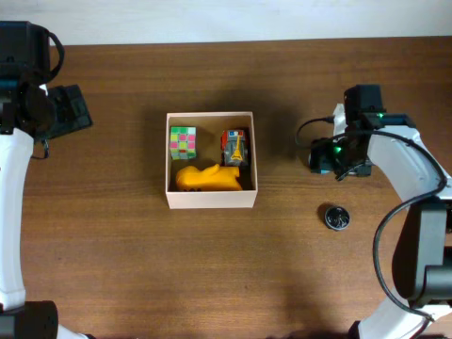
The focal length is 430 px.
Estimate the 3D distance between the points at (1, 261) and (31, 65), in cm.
22.2
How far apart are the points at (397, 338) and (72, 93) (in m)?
0.592
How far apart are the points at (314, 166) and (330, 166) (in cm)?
3.6
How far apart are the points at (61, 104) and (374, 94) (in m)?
0.510
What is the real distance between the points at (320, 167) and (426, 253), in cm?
36.5
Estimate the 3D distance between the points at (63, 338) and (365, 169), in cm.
60.8
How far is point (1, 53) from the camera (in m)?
0.492
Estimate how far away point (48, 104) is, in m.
0.519
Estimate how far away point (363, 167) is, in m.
0.836
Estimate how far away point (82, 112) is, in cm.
64.7
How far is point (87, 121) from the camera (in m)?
0.648
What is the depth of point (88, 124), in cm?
64.9
